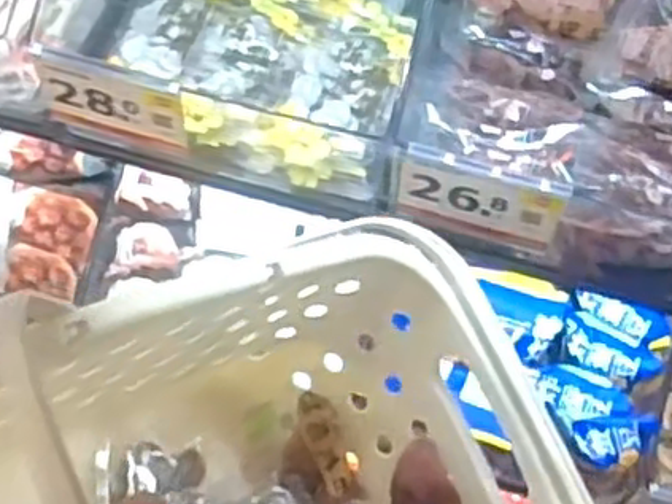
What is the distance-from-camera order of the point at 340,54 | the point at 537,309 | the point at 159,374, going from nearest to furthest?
the point at 159,374 < the point at 340,54 < the point at 537,309

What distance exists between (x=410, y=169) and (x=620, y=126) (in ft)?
0.441

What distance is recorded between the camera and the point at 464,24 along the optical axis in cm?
60.0

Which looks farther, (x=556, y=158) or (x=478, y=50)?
(x=478, y=50)

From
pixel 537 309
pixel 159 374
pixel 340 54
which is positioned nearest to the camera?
pixel 159 374

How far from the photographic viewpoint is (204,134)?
0.611 m

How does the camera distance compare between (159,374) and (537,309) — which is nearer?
(159,374)

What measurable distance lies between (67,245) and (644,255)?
43.5cm

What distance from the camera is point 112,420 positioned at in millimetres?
565

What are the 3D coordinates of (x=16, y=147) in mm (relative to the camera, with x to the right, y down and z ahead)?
(-241, -81, 747)

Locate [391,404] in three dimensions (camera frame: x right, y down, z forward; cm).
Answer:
(3.4, 9.0, 59.6)

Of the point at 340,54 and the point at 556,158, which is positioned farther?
the point at 340,54

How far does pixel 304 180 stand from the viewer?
1.994ft

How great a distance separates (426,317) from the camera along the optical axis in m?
0.558

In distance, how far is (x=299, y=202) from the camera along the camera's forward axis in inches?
24.81

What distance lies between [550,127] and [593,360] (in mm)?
235

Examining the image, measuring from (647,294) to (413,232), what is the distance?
0.660ft

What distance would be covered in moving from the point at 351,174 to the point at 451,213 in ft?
0.235

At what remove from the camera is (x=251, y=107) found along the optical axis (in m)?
0.614

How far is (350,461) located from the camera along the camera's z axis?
24.01 inches

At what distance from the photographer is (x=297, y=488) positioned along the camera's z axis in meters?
0.593

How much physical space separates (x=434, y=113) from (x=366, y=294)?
0.113 m

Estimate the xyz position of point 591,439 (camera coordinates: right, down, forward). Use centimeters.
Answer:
(18.2, 13.1, 70.1)
